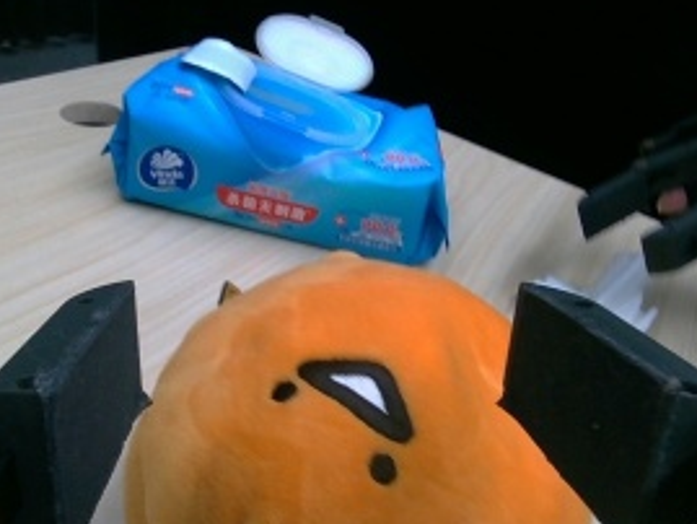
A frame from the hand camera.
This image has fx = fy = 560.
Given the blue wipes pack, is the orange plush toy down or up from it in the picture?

Down

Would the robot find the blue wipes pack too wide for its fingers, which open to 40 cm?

No

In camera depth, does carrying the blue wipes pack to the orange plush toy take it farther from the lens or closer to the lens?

Closer

